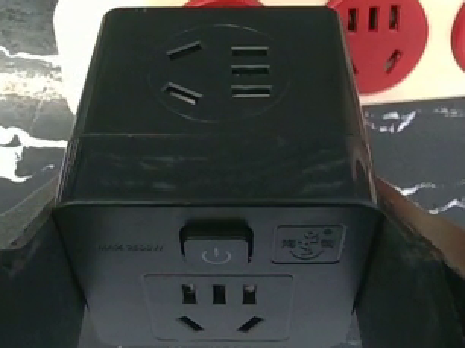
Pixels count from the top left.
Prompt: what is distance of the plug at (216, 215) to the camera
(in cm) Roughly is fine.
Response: 11cm.

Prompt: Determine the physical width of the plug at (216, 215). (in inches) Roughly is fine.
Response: 2in.

